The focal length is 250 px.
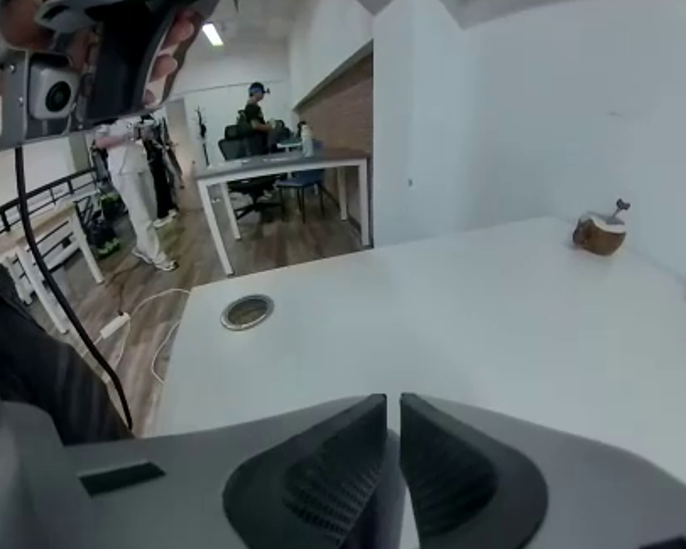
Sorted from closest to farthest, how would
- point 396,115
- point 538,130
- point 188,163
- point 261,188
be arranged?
1. point 538,130
2. point 396,115
3. point 261,188
4. point 188,163

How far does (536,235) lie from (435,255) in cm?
26.4

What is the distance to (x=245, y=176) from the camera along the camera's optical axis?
171.6cm

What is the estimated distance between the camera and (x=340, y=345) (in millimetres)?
271

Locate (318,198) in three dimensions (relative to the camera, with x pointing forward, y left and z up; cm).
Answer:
(393.1, 40.3, 118.5)

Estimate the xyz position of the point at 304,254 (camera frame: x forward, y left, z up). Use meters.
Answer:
(2.417, 0.360, 0.190)

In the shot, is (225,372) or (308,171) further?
(308,171)

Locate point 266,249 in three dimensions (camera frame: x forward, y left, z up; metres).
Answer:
(2.578, 0.780, 0.252)

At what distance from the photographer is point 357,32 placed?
4.130 feet

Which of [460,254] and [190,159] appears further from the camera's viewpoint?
[190,159]

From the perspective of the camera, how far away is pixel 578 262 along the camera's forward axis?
342mm

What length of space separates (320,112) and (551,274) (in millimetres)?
4074

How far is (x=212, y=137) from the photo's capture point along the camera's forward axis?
17.924 feet

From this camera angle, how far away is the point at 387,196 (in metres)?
1.197

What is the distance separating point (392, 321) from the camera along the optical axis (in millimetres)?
291

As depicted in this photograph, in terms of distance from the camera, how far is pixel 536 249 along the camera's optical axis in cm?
39.5

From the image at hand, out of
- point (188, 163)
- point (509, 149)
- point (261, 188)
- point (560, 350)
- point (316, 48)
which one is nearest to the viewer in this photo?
point (560, 350)

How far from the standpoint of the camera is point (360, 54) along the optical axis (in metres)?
1.412

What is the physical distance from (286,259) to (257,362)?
7.066ft

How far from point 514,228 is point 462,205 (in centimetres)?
49.9

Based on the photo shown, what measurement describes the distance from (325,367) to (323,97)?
12.608ft

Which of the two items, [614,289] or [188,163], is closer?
[614,289]

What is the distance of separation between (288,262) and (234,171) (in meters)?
0.898
